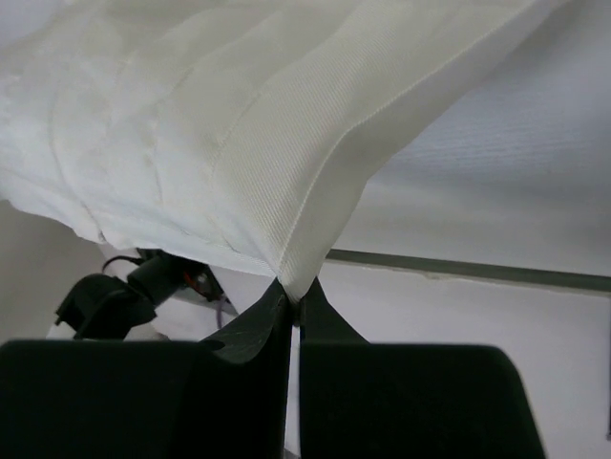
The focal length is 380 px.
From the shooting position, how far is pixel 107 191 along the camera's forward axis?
17.7 centimetres

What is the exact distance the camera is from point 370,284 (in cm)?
31.8

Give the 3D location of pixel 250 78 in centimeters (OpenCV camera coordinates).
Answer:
(-2.3, -5.5, 13.8)

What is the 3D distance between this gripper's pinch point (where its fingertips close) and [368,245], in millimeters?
164

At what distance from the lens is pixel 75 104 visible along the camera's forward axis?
18.3 cm

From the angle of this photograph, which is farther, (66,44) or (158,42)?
(66,44)

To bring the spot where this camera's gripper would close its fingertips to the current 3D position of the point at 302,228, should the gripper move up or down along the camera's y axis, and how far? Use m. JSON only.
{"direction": "up", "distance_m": 0.019}

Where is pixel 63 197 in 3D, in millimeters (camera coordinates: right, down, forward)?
(-148, -17, 219)

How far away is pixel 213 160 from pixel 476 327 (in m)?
0.23

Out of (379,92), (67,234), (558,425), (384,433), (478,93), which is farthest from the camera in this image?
(67,234)

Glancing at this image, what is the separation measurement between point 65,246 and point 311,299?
0.76 m

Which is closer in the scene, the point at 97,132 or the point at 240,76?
the point at 240,76

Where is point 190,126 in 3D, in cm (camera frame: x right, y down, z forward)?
(-4.6, -3.7, 13.8)

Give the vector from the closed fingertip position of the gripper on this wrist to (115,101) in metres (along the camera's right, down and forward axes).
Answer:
(-0.084, -0.076, 0.019)

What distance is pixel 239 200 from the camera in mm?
120

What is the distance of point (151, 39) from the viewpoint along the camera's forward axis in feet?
0.58

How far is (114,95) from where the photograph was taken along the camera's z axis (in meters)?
0.17

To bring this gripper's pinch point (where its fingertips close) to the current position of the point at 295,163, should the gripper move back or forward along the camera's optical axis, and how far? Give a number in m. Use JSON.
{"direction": "back", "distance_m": 0.035}

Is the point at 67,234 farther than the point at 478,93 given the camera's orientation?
Yes

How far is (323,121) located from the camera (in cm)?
11.7

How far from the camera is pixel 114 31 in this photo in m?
0.19

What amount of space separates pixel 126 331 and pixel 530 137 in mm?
486

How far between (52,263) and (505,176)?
30.32 inches

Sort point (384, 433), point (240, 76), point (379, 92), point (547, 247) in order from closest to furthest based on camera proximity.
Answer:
point (384, 433) < point (379, 92) < point (240, 76) < point (547, 247)

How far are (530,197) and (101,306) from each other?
0.46 m

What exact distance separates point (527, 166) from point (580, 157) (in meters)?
0.02

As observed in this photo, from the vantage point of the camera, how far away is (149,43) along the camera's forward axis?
0.574 ft
